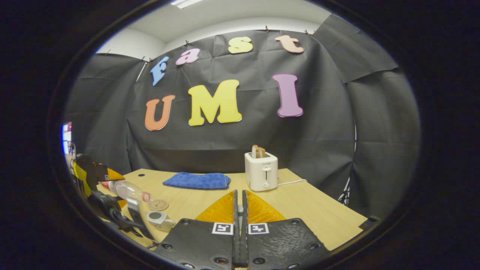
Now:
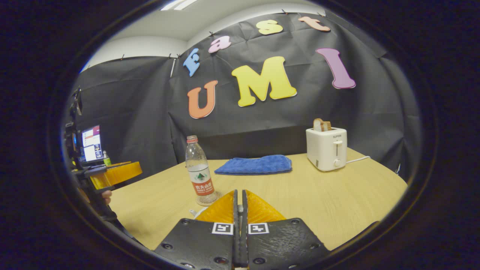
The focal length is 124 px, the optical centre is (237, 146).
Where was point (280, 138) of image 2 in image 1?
[221, 158]
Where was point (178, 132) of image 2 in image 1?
[133, 140]
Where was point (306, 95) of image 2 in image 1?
[250, 122]
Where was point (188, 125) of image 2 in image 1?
[142, 135]
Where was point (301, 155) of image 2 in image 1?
[241, 175]
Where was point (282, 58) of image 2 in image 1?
[236, 82]
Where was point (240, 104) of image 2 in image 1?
[190, 123]
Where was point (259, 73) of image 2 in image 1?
[212, 95]
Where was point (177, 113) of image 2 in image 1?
[134, 121]
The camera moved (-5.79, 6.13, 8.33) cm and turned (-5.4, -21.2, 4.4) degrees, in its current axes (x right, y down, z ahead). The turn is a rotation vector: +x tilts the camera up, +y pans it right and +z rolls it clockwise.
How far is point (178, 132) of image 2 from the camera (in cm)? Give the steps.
Same point in image 1: (133, 140)
Lens distortion: too large to triangulate
Depth ≈ 112.4 cm
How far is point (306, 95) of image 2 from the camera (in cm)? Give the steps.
Same point in image 1: (250, 122)
Lens distortion: too large to triangulate
Depth ≈ 54.2 cm
